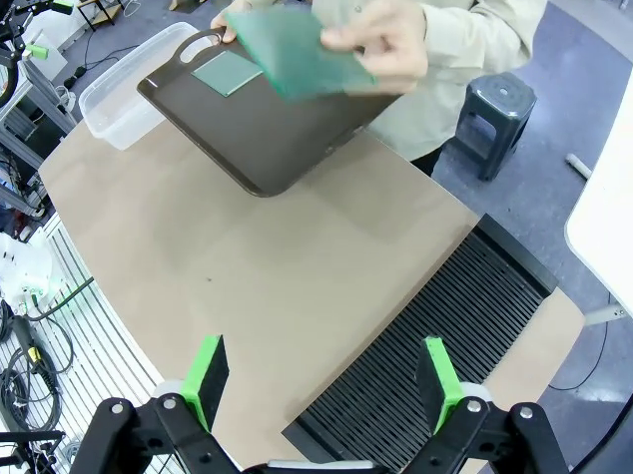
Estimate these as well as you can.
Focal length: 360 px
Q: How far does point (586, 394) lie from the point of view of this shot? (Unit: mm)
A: 1228
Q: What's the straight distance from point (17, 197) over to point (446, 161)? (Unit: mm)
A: 2305
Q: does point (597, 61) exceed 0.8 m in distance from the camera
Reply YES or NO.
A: YES.
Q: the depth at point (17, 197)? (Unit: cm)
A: 149.5
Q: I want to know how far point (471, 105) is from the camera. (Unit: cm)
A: 132.4
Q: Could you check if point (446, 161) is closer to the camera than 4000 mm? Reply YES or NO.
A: YES.
